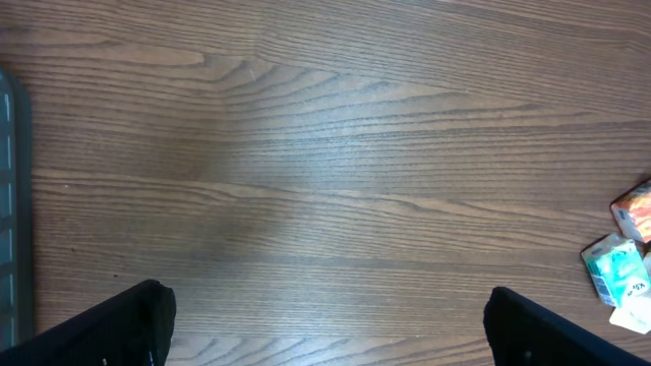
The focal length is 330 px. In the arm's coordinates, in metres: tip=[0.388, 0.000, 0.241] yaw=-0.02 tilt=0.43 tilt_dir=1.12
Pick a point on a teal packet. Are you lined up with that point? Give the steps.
Teal packet: pixel (611, 257)
Where the gripper would land: (280, 199)
Offset right in the image ≈ 0.387 m
Offset up in the image ≈ -0.069 m
Image right, in the arm's axes = (cos(yaw), sin(yaw)) = (cos(-0.02), sin(-0.02)) = (1.000, -0.020)
Image up, in the arm's axes = (-sin(yaw), cos(yaw)) = (0.020, 1.000)
Move = offset right · image right + offset up · image up = 0.387 · (1.000, -0.020) + (-0.069) · (0.020, 1.000) = (0.386, -0.077) m
Target = tip + move = (0.388, 0.000) + (0.386, -0.077) = (0.774, -0.077) m
Distance to move = √(0.386² + (-0.077)²) = 0.394 m
Lined up (within 0.02 m)? 0.394 ≥ 0.02, so no
